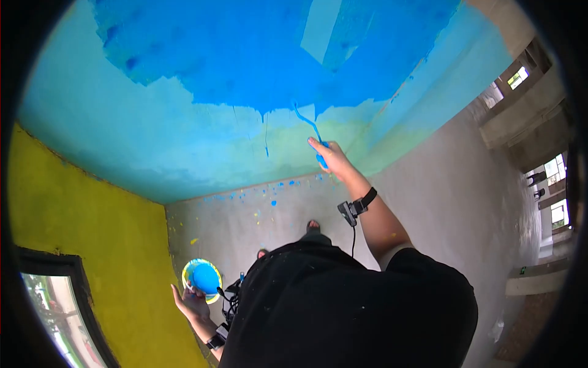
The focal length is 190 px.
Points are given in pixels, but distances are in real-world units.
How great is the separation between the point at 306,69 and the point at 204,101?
1.129ft

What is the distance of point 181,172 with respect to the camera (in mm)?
934

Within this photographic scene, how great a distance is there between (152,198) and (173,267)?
0.64 metres

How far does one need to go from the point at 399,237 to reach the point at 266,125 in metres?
0.66

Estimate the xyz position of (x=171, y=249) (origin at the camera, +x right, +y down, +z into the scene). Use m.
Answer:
(-1.114, 0.590, 1.354)

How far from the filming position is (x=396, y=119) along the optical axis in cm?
82.8

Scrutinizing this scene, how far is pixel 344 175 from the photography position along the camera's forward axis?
1.473 feet

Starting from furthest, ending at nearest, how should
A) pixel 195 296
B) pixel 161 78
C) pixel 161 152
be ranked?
pixel 161 152, pixel 195 296, pixel 161 78

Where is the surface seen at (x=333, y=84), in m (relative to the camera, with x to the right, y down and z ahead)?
(0.140, -0.364, 0.608)

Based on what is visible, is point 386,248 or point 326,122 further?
point 326,122

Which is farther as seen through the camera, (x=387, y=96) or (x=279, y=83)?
(x=387, y=96)

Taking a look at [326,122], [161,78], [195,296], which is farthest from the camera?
[326,122]

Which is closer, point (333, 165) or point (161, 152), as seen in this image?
point (333, 165)

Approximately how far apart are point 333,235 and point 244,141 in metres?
1.19

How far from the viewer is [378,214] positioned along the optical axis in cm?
40.8

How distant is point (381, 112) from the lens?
0.84 m

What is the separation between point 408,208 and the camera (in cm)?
171.4

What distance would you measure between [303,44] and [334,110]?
0.41 metres

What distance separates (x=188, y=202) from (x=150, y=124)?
1.19 meters

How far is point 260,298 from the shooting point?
29.7cm

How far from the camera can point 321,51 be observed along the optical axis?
0.45 m

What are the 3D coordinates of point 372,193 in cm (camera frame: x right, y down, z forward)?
(18.9, 2.2, 43.1)

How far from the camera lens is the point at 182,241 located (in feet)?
4.56
